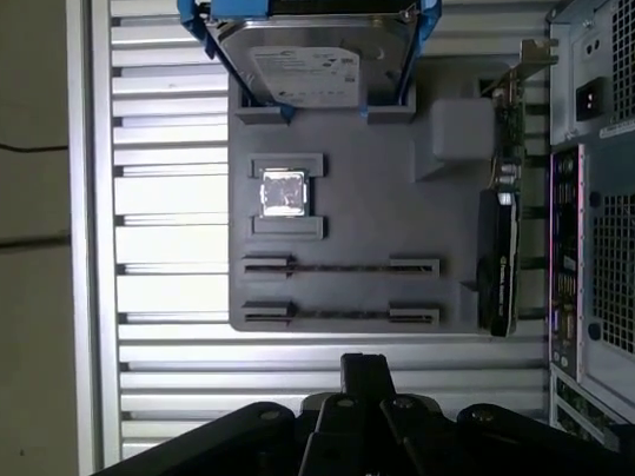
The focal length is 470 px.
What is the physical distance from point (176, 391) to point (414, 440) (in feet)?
1.067

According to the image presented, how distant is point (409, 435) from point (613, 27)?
0.991 ft

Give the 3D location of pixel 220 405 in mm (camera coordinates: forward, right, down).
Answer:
(376, -77, 134)

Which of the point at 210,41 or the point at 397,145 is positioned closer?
the point at 210,41

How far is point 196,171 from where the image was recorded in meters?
0.368

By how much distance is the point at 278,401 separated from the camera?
37.3 centimetres

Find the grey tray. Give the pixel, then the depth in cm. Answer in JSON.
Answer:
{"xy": [355, 191], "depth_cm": 35.3}

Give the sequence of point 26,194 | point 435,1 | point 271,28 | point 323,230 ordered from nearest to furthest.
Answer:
point 435,1 < point 271,28 < point 323,230 < point 26,194

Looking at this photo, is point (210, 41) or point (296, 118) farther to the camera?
point (296, 118)

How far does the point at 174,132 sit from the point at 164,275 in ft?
0.372

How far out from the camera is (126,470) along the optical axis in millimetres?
87

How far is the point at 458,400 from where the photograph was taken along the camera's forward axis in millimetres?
361

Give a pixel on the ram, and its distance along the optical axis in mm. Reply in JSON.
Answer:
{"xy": [341, 268], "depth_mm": 355}

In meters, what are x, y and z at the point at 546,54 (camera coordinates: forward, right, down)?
(0.225, 0.114, -0.092)

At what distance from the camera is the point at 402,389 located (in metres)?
0.364

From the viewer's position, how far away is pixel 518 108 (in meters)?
0.271

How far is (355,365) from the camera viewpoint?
0.499ft

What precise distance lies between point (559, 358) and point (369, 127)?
0.714 feet

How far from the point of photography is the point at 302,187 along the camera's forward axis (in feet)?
1.132
